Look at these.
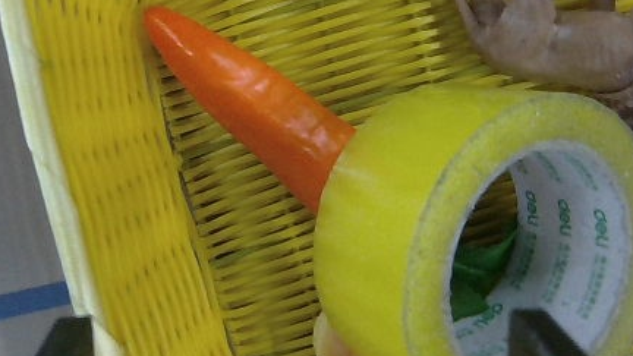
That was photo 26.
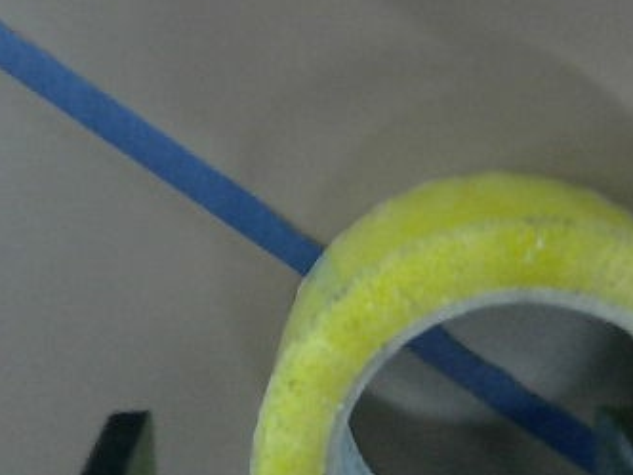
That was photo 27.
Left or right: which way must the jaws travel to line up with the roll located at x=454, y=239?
Right

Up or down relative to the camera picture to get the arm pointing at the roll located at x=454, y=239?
Up

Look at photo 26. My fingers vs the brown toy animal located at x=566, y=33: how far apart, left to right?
Right 10.2 cm

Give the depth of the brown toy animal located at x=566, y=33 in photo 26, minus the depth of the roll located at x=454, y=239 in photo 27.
6.8 cm

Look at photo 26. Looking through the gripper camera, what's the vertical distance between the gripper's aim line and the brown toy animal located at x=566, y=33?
Up 6.6 cm

